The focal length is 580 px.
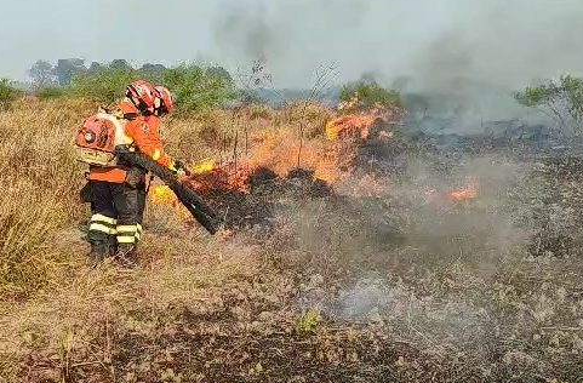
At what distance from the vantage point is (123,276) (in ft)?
17.8

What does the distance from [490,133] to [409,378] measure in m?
13.2

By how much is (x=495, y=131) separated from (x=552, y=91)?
207 centimetres

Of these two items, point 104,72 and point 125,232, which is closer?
point 125,232

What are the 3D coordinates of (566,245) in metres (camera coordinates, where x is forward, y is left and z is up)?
(6.48, -2.93, -0.58)

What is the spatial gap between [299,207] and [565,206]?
3.55 metres

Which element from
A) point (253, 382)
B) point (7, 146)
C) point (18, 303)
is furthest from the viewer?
point (7, 146)

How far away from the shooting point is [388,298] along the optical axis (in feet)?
16.8

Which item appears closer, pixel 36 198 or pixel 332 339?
pixel 332 339

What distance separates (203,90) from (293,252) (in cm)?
1329

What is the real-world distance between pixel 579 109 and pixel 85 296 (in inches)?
602

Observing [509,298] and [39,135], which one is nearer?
[509,298]

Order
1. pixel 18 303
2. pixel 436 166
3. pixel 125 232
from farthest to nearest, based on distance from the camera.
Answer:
pixel 436 166 → pixel 125 232 → pixel 18 303

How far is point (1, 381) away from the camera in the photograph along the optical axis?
3516mm

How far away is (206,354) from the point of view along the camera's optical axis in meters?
4.07

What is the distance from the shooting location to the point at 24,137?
7.96 m

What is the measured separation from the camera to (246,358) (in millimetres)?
4059

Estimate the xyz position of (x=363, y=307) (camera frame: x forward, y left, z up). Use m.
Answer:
(4.95, -0.59, -0.97)

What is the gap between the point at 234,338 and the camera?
4346mm

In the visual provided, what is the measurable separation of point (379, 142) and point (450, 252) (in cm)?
595

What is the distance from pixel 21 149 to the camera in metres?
7.69

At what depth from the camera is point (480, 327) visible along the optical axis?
4564 millimetres

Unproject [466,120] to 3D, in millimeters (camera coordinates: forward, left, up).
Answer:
(18827, -5480, 2245)
